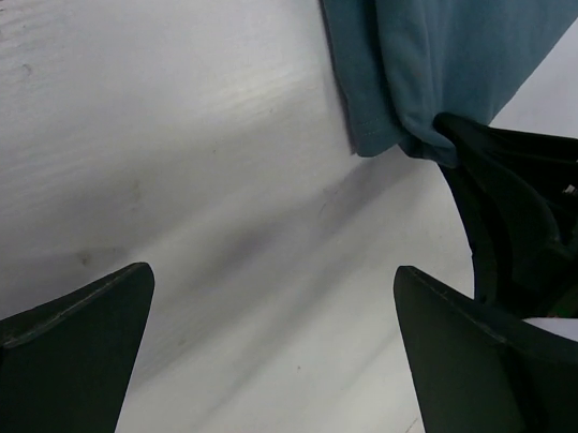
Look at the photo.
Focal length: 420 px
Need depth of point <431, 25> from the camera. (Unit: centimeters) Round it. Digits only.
21

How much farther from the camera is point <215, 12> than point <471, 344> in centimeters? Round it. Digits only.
7

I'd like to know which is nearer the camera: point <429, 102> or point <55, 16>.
point <55, 16>

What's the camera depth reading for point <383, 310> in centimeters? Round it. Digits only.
31

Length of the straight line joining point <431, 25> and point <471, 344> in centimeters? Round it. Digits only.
17

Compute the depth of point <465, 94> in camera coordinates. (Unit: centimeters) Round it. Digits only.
24

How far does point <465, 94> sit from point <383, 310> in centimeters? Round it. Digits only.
16

